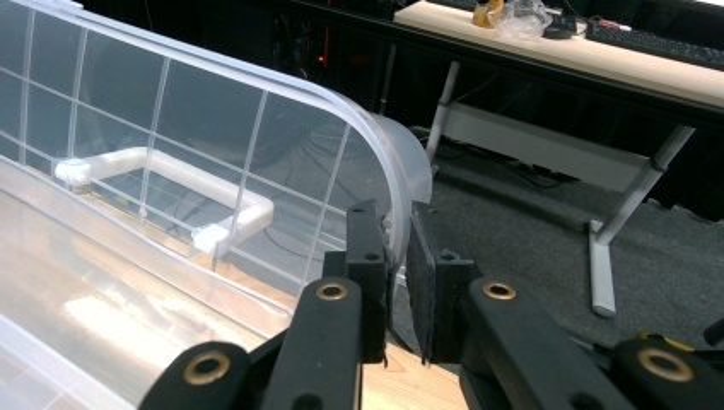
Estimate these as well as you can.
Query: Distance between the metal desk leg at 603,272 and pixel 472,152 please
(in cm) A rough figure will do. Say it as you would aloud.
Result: eighty-one centimetres
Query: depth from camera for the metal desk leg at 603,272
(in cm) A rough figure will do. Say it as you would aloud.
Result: one hundred thirty-one centimetres
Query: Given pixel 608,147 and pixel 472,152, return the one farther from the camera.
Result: pixel 472,152
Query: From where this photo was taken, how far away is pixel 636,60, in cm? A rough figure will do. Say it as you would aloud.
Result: eighty-eight centimetres
